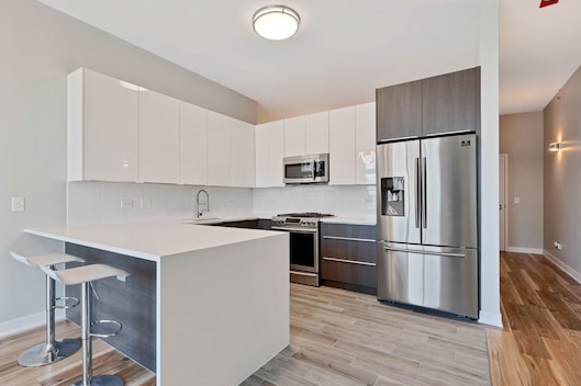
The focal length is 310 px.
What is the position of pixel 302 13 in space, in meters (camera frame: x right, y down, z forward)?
(0.10, -1.67, 2.89)

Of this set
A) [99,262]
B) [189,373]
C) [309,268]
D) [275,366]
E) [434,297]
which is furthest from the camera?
[309,268]

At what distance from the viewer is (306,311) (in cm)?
303

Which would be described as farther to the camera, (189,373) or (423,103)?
(423,103)

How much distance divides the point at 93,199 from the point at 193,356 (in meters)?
2.25

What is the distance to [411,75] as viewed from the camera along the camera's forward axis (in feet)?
14.5

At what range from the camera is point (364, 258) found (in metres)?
3.63

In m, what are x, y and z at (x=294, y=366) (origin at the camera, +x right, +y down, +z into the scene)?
(0.02, 1.17, 2.03)

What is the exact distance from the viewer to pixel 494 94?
284cm

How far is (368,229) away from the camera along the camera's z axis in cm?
362

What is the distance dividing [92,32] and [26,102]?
3.32ft

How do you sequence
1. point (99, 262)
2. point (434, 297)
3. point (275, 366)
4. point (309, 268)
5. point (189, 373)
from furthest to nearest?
1. point (309, 268)
2. point (434, 297)
3. point (99, 262)
4. point (275, 366)
5. point (189, 373)

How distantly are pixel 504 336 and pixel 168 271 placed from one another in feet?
8.98

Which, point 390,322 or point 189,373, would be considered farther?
point 390,322

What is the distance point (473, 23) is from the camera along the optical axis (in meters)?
3.16

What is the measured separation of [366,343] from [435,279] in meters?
1.07

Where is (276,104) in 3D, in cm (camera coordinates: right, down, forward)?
(-28, -161, 559)

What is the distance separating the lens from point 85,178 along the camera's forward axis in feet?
8.64

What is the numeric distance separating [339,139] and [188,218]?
90.9 inches

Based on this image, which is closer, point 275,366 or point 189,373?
point 189,373

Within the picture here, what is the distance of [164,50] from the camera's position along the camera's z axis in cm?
353

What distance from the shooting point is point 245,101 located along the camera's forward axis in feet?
17.0

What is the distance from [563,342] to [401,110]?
7.79ft
